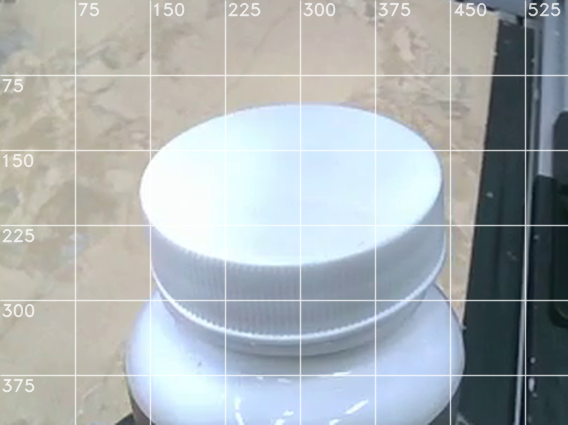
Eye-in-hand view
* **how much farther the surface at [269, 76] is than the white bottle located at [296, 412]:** 46.4 centimetres
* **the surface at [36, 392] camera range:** 36.0 centimetres
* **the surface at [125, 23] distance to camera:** 57.3 centimetres
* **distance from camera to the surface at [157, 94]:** 52.1 centimetres
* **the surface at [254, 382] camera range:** 9.0 centimetres
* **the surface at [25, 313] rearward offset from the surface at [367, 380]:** 30.0 centimetres
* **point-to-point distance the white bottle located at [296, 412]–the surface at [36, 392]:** 30.4 centimetres
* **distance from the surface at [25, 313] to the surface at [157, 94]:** 19.2 centimetres
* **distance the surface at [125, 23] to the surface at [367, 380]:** 52.3 centimetres
